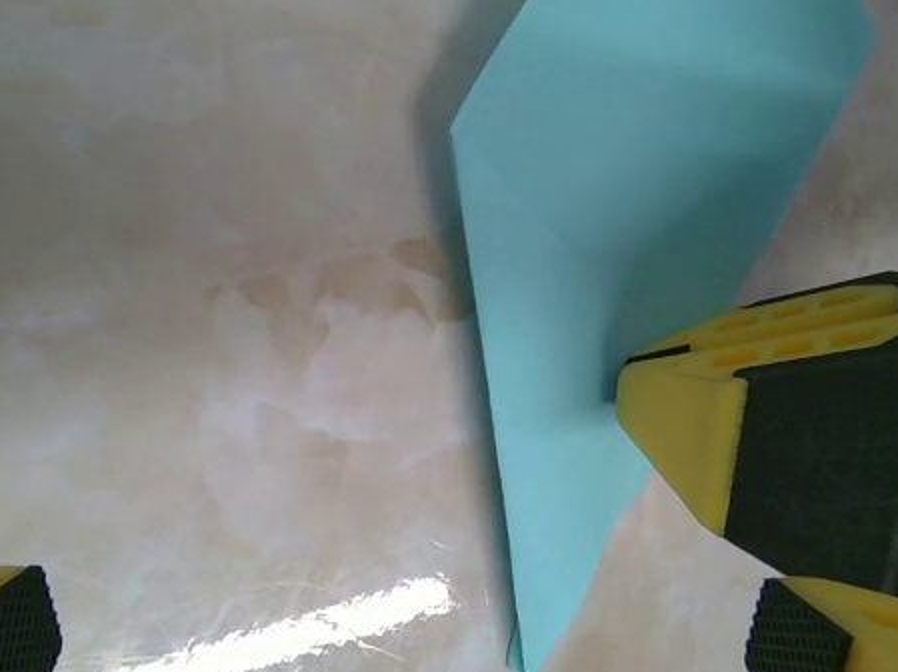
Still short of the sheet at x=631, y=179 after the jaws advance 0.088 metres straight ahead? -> Yes.
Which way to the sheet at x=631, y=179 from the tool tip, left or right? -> Right.
